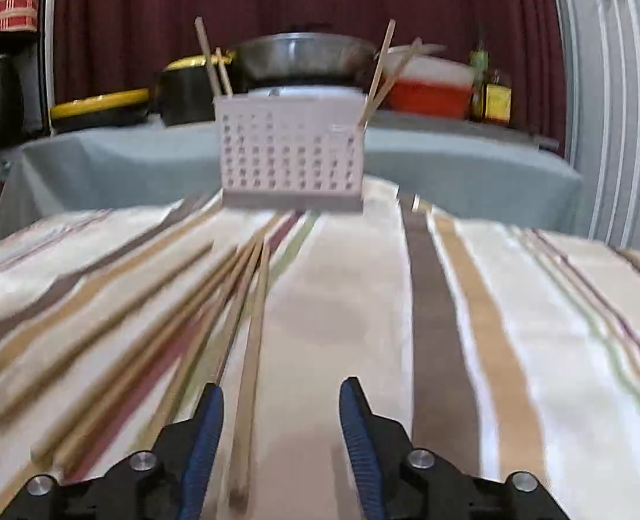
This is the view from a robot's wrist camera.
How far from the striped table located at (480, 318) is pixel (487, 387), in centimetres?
7.0 centimetres

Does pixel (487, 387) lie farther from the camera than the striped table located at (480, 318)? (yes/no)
No

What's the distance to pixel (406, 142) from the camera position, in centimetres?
58.2 centimetres

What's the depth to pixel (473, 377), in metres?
0.161 metres

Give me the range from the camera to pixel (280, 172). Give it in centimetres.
42.3 centimetres

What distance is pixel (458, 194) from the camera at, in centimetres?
57.1 centimetres

